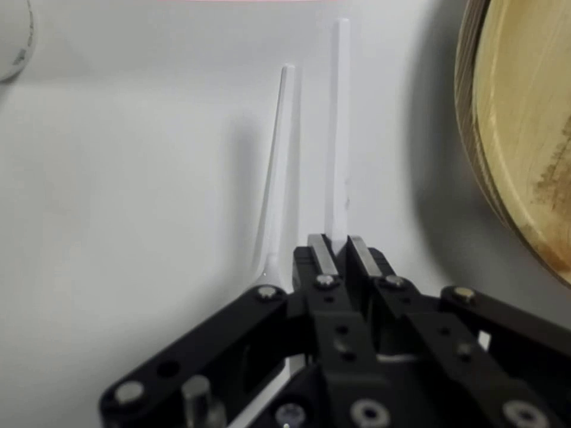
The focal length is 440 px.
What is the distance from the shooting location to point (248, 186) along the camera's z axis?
229 millimetres

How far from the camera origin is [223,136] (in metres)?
0.22

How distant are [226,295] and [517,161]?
0.17 m

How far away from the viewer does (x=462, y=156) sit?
9.75 inches

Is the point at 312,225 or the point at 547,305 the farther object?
the point at 547,305

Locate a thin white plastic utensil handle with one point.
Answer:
(340, 131)

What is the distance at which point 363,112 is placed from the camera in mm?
231

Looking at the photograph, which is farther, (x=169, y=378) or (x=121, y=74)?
(x=121, y=74)

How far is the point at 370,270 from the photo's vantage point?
0.14 metres

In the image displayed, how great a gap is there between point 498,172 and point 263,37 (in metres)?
0.13

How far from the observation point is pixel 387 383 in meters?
0.08

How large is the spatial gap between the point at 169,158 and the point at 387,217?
12.4 centimetres

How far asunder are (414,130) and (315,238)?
105 millimetres

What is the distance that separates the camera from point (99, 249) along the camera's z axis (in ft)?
0.73

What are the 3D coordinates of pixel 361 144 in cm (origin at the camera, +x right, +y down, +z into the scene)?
(4.0, -3.7, 23.5)

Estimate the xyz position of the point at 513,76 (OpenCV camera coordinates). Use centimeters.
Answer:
(10.9, -6.6, 21.5)

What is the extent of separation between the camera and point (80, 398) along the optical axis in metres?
0.24
